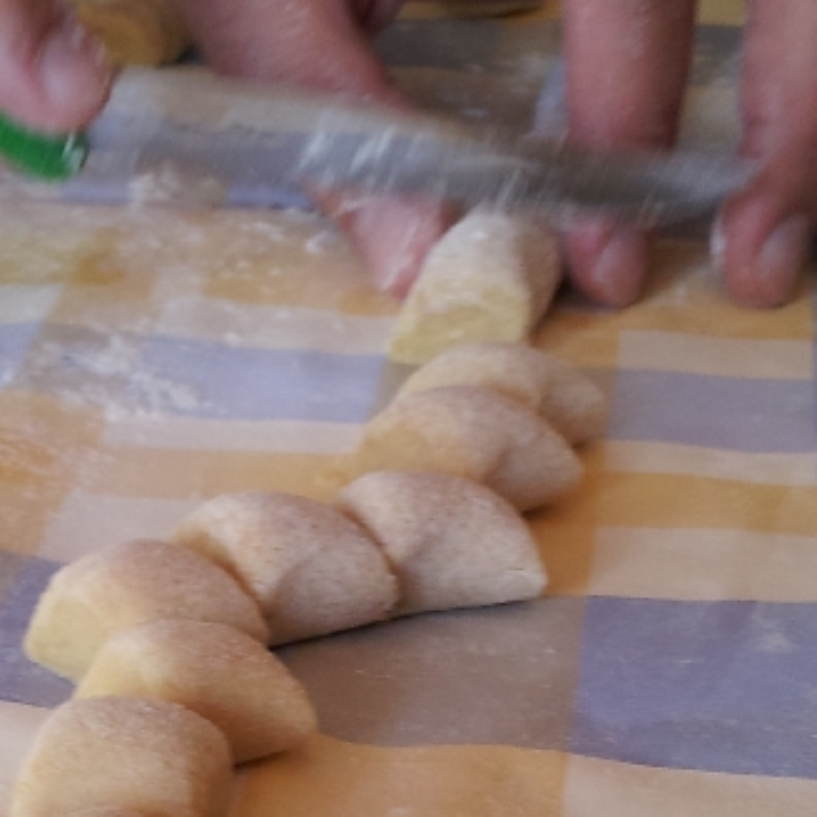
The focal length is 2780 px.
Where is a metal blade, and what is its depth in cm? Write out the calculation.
Position in the image: (382, 153)
Edges: (98, 118), (731, 193)
Size in pixels = √((731 − 98)² + (193 − 118)²) = 637 px
Physical size ≈ 10.6 cm
Distance from the camera = focal length × physical size / size in pixels = 2780 × 10.6 / 637 = 46.3 cm
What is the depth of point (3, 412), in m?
0.454
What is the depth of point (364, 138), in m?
0.460
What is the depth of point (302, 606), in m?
0.392
